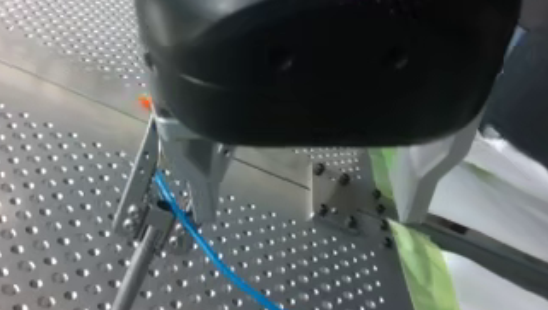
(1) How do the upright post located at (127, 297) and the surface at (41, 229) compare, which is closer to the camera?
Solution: The upright post located at (127, 297)
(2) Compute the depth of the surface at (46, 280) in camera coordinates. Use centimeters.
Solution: 29.9 centimeters
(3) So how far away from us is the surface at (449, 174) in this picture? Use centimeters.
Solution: 73.2 centimeters
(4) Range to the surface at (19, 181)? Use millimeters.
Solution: 357 millimeters
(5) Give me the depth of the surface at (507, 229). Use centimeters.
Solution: 66.5 centimeters
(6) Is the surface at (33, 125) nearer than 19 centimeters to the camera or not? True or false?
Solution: False
